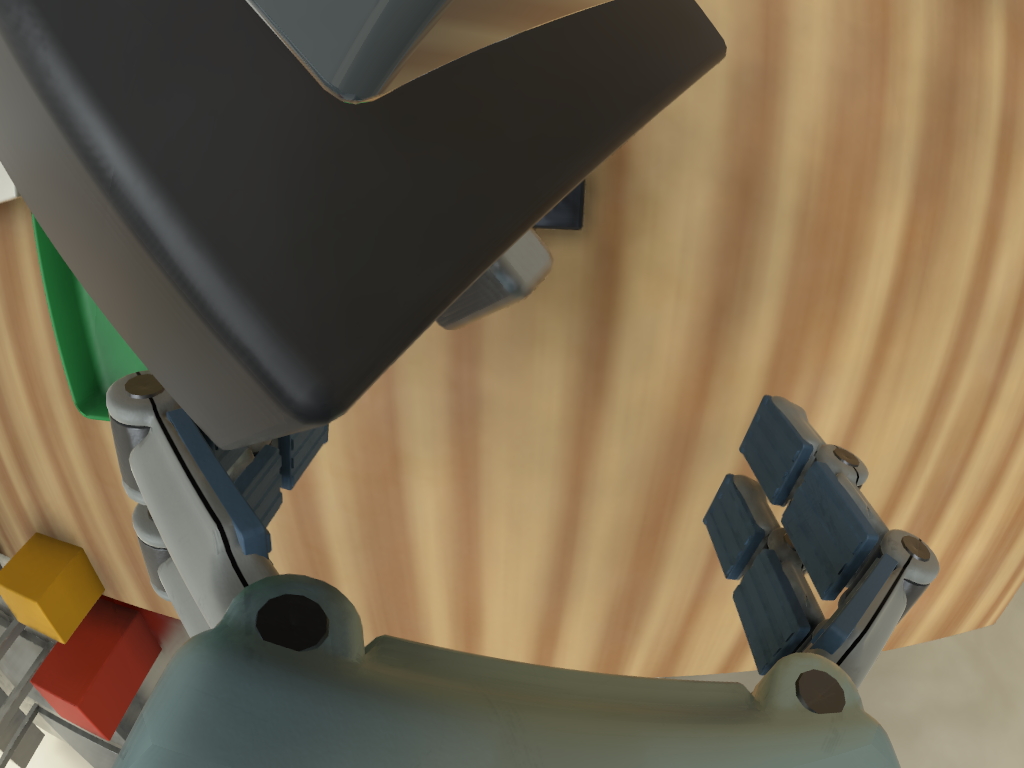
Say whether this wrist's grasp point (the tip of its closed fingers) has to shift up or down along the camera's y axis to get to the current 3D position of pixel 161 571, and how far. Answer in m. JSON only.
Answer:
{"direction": "down", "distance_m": 0.026}

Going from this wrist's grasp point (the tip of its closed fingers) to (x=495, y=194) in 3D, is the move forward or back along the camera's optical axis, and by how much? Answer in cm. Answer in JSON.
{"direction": "back", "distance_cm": 12.2}

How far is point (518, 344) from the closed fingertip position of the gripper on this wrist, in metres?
0.083

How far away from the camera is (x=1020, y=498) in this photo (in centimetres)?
25.1

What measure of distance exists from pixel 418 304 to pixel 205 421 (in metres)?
0.040

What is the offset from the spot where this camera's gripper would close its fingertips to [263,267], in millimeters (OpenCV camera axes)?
(-18, -14, -129)

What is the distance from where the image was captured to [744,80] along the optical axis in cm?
17.2

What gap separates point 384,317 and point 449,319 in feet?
0.135

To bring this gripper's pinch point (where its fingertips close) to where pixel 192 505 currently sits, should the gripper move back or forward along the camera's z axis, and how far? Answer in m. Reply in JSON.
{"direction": "back", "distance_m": 0.088}

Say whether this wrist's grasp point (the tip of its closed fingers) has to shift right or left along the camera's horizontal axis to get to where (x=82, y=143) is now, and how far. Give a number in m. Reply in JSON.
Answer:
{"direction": "left", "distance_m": 0.026}

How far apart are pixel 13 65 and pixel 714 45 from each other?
6.1 cm

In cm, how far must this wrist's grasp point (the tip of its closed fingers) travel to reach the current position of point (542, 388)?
8.7

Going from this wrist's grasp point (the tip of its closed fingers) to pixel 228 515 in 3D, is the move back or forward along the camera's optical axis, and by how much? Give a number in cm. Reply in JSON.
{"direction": "back", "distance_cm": 8.9}

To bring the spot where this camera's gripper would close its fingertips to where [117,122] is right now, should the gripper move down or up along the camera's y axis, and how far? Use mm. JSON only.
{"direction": "up", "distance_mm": 20}

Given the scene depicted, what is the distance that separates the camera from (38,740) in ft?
2.061

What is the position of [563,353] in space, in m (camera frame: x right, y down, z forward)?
(0.022, -0.013, 0.227)

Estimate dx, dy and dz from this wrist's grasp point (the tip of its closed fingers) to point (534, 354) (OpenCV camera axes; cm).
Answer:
(0.2, -2.2, 8.0)

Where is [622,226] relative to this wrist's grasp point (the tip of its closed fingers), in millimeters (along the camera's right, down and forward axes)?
(36, -72, 54)

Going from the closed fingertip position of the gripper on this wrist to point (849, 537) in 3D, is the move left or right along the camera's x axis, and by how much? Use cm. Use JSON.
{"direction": "right", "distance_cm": 6.1}

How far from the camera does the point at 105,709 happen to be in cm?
30.8
